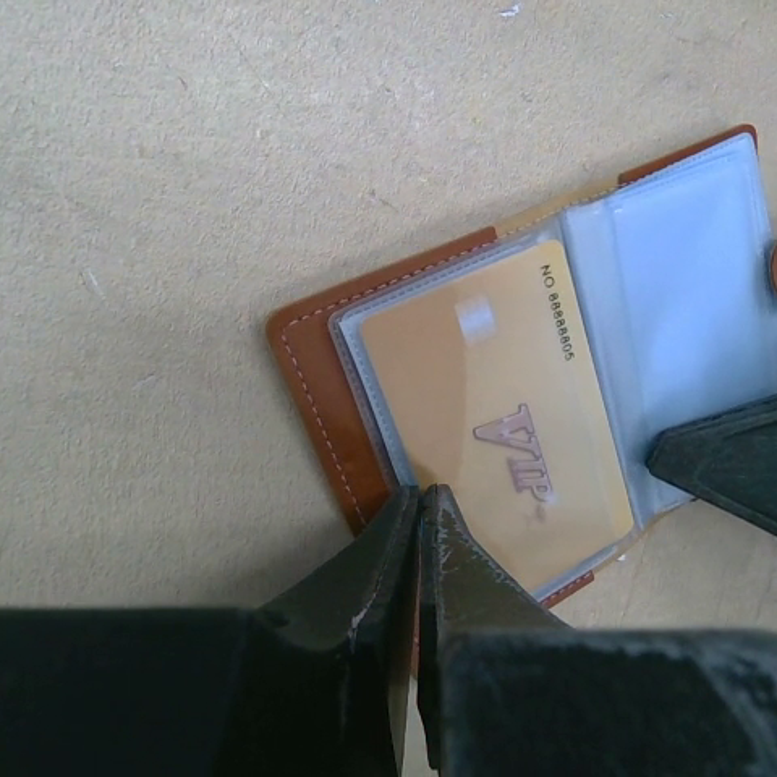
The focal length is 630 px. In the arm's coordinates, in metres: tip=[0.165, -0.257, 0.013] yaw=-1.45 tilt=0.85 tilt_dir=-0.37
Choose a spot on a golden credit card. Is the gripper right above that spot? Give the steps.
Golden credit card: at (488, 403)
Where the gripper would land: (405, 491)
Gap right in the picture ≈ 0.017 m
Gap up in the picture ≈ 0.022 m
Picture right, in the arm's axes = (cos(yaw), sin(yaw)) = (cos(-1.45), sin(-1.45)) = (0.121, -0.993)
Picture up, in the arm's axes = (-sin(yaw), cos(yaw)) = (0.993, 0.121)
Move = gap right * picture right + gap up * picture up = 0.017 * (0.121, -0.993) + 0.022 * (0.993, 0.121) = (0.024, -0.014) m
Goal = tip + move = (0.165, -0.257) + (0.024, -0.014) = (0.189, -0.271) m
Distance to move = sqrt(0.024^2 + (-0.014)^2) = 0.028 m
Lined up (within 0.02 m)? 0.028 >= 0.02, so no
